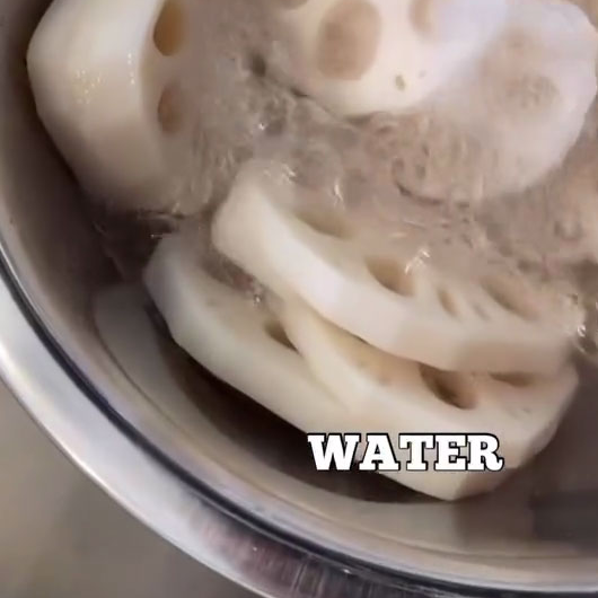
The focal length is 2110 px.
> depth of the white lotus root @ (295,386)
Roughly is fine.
It's roughly 37 cm from the lens.
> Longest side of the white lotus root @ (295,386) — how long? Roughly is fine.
About 8 cm, I think.
